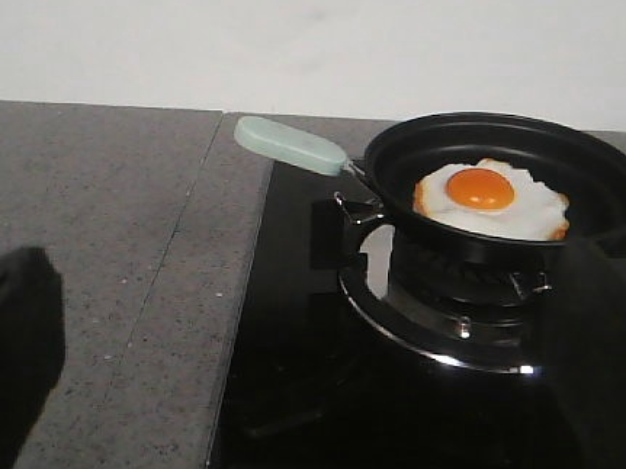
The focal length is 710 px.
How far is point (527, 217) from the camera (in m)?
0.404
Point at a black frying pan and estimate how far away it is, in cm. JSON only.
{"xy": [604, 183], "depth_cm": 44.3}
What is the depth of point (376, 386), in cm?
37.9
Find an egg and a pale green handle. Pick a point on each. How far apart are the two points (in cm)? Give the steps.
Egg: at (491, 198), depth ≈ 41.4 cm
Pale green handle: at (288, 144), depth ≈ 38.9 cm
Offset in the image plane ≈ 12.1 cm
Depth offset = 41.4 - 38.9 = 2.5 cm
Straight-line distance = sqrt(offset in the image plane^2 + depth offset^2) = sqrt(12.1^2 + 2.5^2) = 12.4 cm
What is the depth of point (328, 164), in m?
0.396
